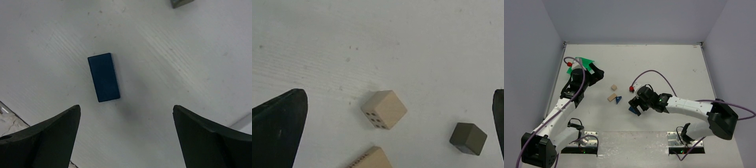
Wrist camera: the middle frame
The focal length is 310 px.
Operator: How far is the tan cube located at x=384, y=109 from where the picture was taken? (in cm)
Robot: The camera is 31 cm from the tan cube located at x=384, y=109.
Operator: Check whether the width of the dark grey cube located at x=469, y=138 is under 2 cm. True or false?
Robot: false
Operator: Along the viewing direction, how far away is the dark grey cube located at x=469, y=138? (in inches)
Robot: Approximately 15 in.
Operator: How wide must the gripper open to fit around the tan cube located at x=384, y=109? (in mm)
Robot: Approximately 38 mm.
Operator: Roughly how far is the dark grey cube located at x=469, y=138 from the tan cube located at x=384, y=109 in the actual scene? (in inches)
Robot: Best guess: 5 in.
